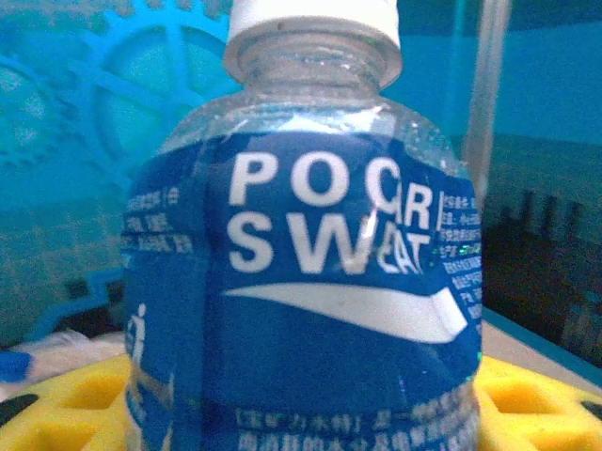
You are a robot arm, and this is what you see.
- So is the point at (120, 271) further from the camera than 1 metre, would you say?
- Nope.
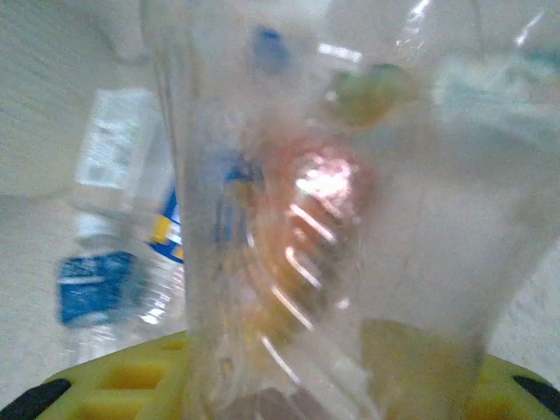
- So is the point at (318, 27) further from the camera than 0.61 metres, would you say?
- Nope.
